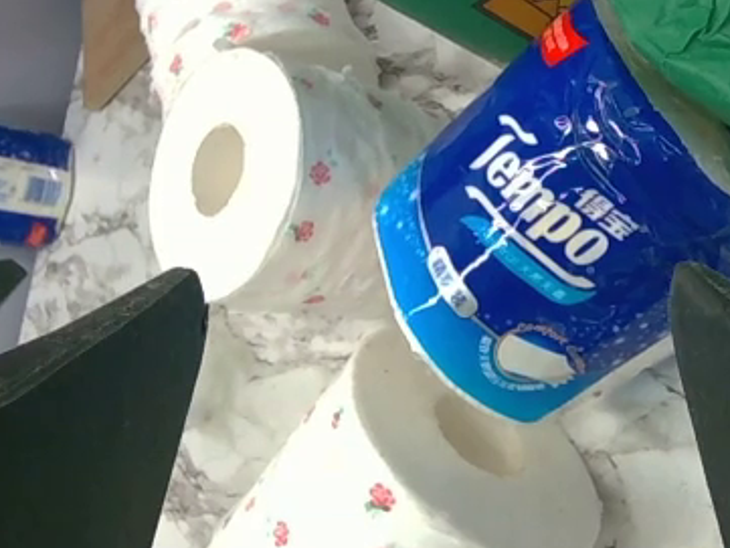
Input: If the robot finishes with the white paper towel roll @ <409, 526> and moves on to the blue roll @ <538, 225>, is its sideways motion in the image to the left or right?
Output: Right.
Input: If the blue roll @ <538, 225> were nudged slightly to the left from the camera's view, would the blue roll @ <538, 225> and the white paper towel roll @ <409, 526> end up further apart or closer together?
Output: Closer together.
